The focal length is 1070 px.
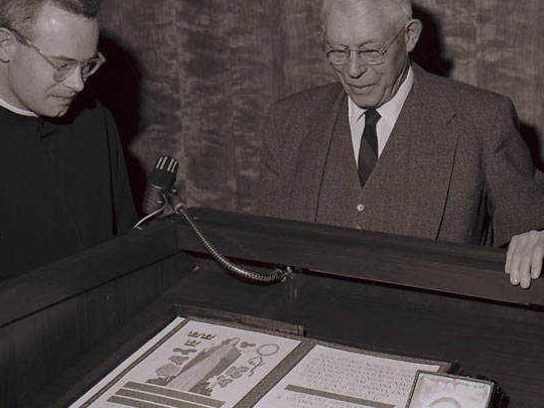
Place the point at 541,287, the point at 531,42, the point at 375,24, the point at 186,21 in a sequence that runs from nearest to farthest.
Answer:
1. the point at 541,287
2. the point at 375,24
3. the point at 531,42
4. the point at 186,21

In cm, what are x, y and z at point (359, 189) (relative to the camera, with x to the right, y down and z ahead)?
(27, -4, 331)

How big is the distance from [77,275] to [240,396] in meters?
0.51

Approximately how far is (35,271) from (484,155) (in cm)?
158

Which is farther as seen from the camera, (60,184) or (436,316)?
(60,184)

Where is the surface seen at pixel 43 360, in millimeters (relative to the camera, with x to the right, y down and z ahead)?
(-495, 339, 2343)

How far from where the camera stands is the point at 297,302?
8.40ft

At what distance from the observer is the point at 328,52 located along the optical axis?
329 cm

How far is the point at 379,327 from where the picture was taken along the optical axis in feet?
7.82

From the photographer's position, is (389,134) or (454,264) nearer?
(454,264)

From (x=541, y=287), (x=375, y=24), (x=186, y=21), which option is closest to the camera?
(x=541, y=287)

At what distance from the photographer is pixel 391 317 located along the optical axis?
243 centimetres

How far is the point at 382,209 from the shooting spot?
328cm

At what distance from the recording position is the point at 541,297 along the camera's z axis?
7.29 feet

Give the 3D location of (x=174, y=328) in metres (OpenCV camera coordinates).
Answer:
(-0.22, 0.29, 2.45)

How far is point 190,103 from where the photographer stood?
188 inches

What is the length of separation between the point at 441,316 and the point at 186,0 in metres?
2.64

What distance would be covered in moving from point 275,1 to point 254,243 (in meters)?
2.07

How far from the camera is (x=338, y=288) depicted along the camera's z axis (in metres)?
2.59

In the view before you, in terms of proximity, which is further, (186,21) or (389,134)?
(186,21)

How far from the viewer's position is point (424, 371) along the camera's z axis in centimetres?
201

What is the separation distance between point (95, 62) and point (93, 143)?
358 millimetres

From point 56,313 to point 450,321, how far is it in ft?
2.87
